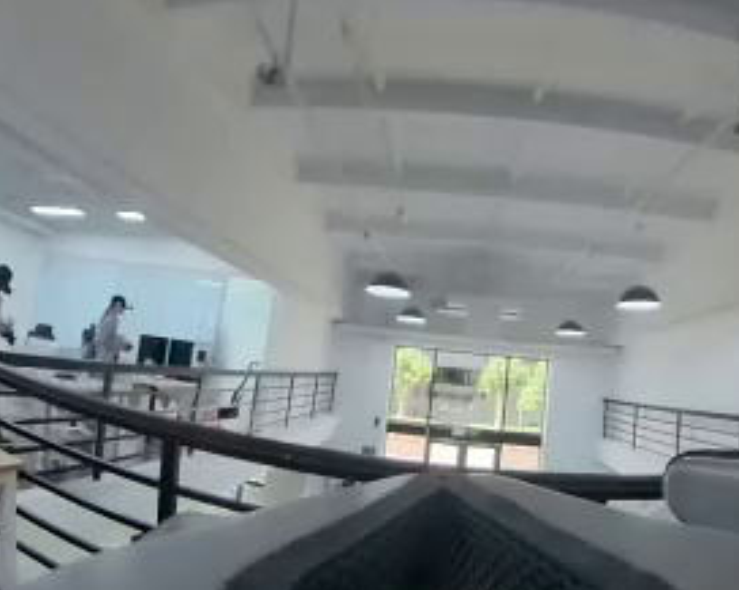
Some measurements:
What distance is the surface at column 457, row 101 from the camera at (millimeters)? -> about 3481 millimeters
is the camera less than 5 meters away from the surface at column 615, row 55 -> yep
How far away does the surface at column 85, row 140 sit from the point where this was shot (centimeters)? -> about 226.9 centimeters
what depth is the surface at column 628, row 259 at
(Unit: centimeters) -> about 607.2 centimeters
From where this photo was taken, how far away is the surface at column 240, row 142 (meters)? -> about 4.060 meters
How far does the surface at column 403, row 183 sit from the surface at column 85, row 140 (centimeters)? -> about 361.9 centimeters
